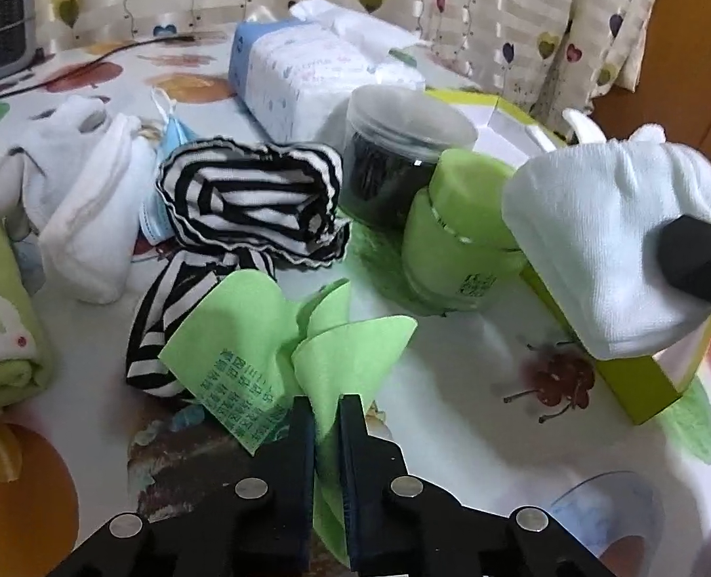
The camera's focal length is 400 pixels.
Can you measure the tissue pack seen at <310, 69> to the dark jar seen at <402, 154>?
About 76 mm, straight-line.
Can you measure the light green cloth seen at <258, 344> to the black-and-white striped cloth seen at <251, 200>?
About 56 mm, straight-line.
Can you measure point <431, 22> to point <390, 453>?
About 791 mm, straight-line.
Can you measure point <208, 78> to the green jar seen at <454, 245>?
About 287 mm, straight-line.
